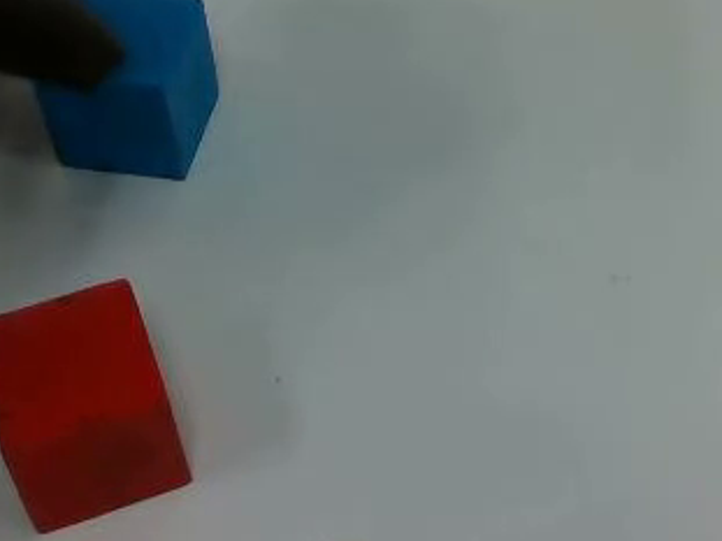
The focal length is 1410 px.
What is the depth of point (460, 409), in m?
0.455
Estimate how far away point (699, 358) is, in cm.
46.6
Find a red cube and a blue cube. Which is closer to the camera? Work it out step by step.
Red cube: pixel (82, 414), depth ≈ 39.8 cm
Blue cube: pixel (138, 126), depth ≈ 50.4 cm
Comparison: 39.8 < 50.4
Closer: red cube
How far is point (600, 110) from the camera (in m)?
0.543
